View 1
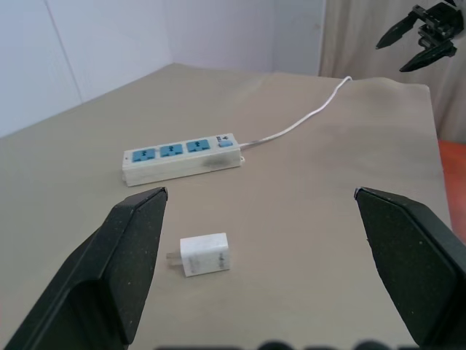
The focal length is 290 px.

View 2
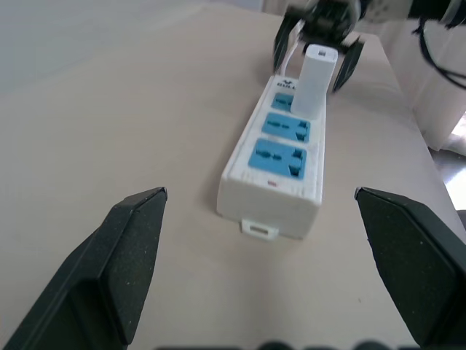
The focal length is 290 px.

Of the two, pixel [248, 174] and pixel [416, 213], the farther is pixel [248, 174].
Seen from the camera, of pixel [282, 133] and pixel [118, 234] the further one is pixel [282, 133].
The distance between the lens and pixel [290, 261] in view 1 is 28.2 cm.
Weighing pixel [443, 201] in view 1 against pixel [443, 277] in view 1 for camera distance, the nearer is pixel [443, 277] in view 1.
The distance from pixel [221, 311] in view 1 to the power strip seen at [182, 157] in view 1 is 21.8 cm.
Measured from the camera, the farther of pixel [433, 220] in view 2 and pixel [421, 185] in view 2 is pixel [421, 185] in view 2.
